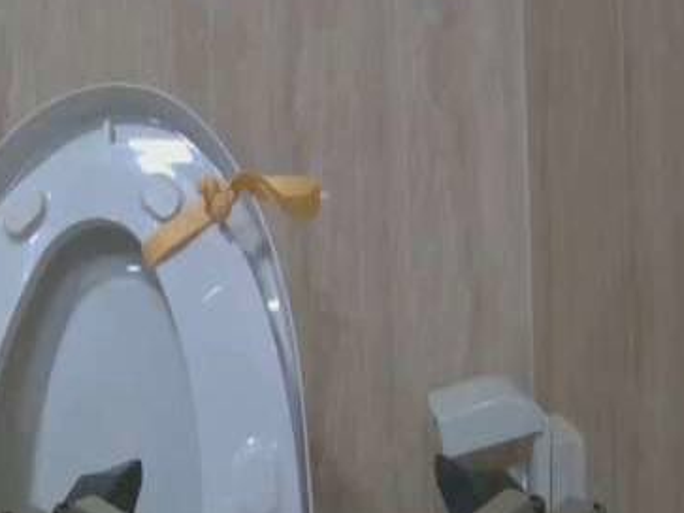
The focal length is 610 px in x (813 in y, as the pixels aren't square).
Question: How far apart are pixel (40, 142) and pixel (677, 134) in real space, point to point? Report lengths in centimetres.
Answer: Approximately 55.8 cm.

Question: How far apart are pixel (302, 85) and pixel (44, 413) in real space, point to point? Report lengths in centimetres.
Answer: Approximately 45.8 cm.

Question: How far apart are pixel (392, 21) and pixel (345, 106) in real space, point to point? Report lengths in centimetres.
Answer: Approximately 10.3 cm.

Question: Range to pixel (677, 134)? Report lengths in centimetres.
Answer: 49.0 cm, roughly.

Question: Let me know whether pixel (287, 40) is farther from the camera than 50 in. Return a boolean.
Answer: false

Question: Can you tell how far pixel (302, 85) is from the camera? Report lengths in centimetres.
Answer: I'd say 81.6 cm.

